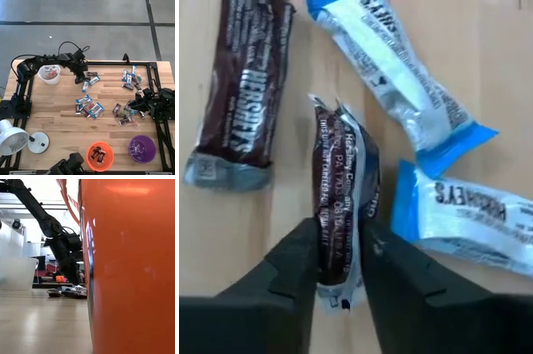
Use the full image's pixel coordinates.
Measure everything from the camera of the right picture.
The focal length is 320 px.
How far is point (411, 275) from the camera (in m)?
0.067
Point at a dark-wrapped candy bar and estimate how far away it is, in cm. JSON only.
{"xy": [338, 192], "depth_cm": 9.5}
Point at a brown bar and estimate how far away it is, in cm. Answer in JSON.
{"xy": [242, 93], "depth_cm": 11.4}
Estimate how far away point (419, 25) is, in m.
0.142
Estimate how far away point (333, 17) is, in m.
0.120
